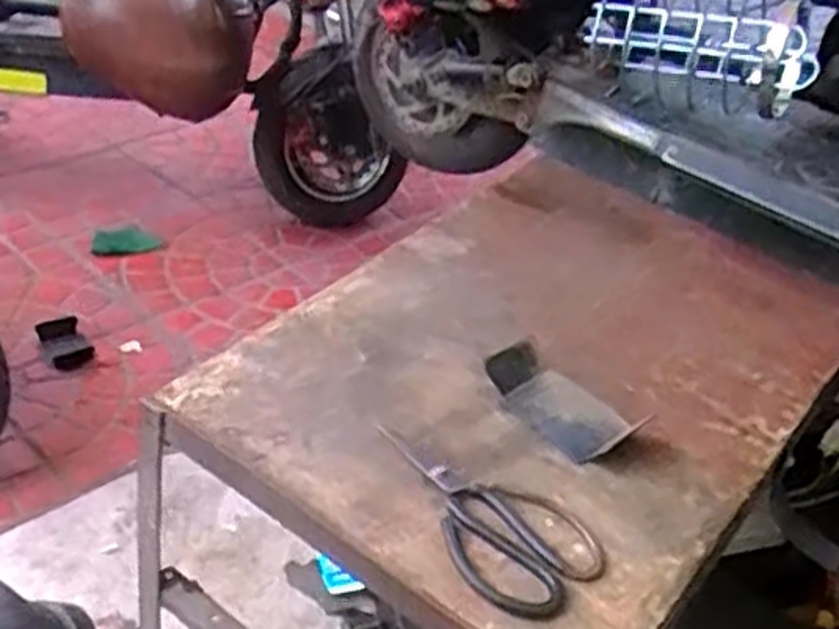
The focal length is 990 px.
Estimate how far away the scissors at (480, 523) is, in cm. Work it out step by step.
Edge pixels: (381, 434), (602, 546)
Real span parallel to the image plane ≈ 15.6 cm
Apparent span = sqrt((602 - 381)^2 + (546 - 434)^2) = 248 px
Depth = focal length * real span / apparent span = 990 * 15.6 / 248 = 62.3 cm
